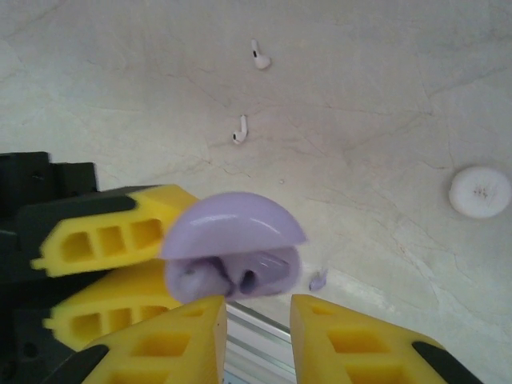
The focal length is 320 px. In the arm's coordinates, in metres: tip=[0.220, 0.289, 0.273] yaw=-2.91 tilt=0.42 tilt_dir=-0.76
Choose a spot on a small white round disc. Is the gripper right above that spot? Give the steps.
Small white round disc: pixel (479, 190)
Going straight down, the gripper lands at: (268, 288)
Error right in the image: about 0.151 m
Error up in the image: about 0.014 m
Image right, in the arm's axes = (cos(yaw), sin(yaw)) = (cos(-2.91), sin(-2.91)) = (-0.973, -0.230)
Image up, in the arm's axes = (-sin(yaw), cos(yaw)) = (0.230, -0.973)
Move = error right * image right + error up * image up = 0.151 * (-0.973, -0.230) + 0.014 * (0.230, -0.973) = (-0.144, -0.048) m
Target = tip + move = (0.220, 0.289) + (-0.144, -0.048) = (0.076, 0.241) m
Length of the move = sqrt((-0.144)^2 + (-0.048)^2) = 0.152 m
Lined up (within 0.02 m)? 0.152 >= 0.02, so no
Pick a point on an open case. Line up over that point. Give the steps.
Open case: pixel (230, 250)
Going straight down, the gripper lands at: (268, 288)
Error right in the image: about -0.008 m
Error up in the image: about 0.018 m
Image right, in the arm's axes = (cos(yaw), sin(yaw)) = (cos(-2.91), sin(-2.91)) = (-0.973, -0.230)
Image up, in the arm's axes = (-sin(yaw), cos(yaw)) = (0.230, -0.973)
Move = error right * image right + error up * image up = -0.008 * (-0.973, -0.230) + 0.018 * (0.230, -0.973) = (0.012, -0.016) m
Target = tip + move = (0.220, 0.289) + (0.012, -0.016) = (0.232, 0.273) m
Length of the move = sqrt(0.012^2 + (-0.016)^2) = 0.02000 m
Already lined up (within 0.02 m)? 0.02000 >= 0.02, so no
